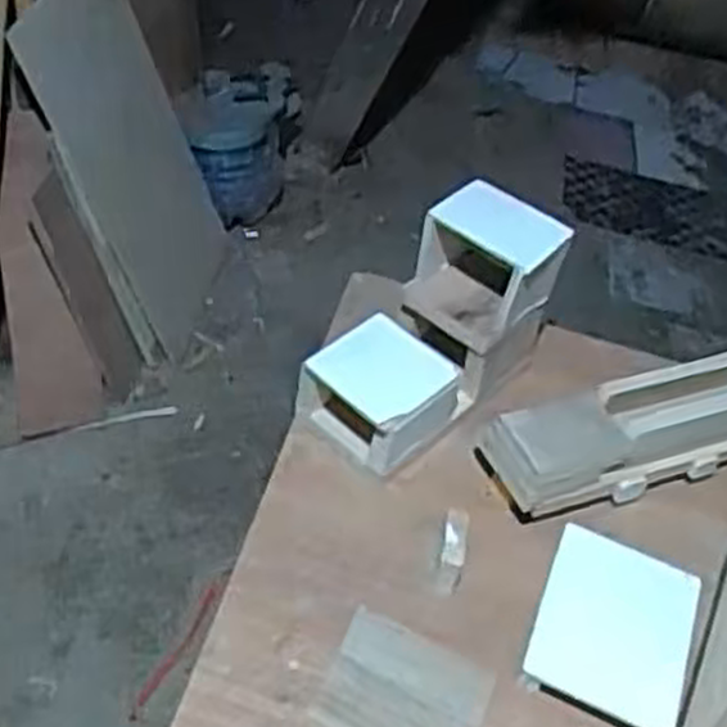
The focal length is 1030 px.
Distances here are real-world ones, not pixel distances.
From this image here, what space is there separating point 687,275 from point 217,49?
130.2 cm

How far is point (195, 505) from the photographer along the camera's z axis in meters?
1.737

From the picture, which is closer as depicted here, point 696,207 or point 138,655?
point 138,655

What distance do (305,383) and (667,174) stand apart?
191.3cm

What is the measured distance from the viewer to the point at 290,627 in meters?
0.811

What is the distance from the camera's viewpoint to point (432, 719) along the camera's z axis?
0.773m

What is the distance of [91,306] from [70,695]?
24.36 inches

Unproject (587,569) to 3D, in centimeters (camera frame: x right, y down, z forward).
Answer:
(18.0, 16.4, 86.6)

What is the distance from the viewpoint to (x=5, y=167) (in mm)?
1579

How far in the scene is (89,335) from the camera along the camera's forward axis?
1.747 m

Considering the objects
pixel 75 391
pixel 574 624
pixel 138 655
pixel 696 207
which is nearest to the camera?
pixel 574 624

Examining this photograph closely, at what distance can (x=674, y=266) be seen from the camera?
2361 millimetres

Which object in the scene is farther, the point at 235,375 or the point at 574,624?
the point at 235,375

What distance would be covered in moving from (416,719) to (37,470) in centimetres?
108.9

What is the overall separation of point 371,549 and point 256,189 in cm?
134.6

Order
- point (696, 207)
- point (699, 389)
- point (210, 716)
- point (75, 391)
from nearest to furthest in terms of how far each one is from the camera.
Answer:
point (210, 716), point (699, 389), point (75, 391), point (696, 207)

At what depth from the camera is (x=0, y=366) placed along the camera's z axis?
1738 mm

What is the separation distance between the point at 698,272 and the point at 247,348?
3.520 feet

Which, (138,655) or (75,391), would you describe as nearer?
(138,655)

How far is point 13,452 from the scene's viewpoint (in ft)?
5.634

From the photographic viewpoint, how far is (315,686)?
77.5cm

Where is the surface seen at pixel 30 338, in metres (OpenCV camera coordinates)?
(-0.566, -0.043, 1.729)

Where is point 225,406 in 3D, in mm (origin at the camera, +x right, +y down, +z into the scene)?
(-250, 75, 1867)
